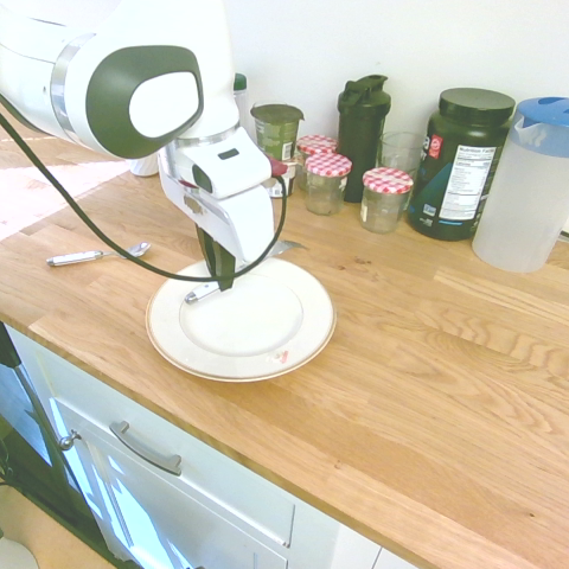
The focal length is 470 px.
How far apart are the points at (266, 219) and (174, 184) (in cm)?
15.4
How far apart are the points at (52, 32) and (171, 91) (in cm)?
11.6
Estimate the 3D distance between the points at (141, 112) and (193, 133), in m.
0.10
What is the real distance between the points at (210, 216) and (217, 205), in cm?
2.5
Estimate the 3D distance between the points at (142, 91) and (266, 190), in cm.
15.7
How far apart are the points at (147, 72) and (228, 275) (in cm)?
29.2
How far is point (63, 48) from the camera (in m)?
0.36
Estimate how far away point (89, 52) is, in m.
0.34
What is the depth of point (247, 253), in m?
0.47
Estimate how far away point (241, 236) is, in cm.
45.8
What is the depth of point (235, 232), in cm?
47.2
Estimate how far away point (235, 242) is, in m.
0.48
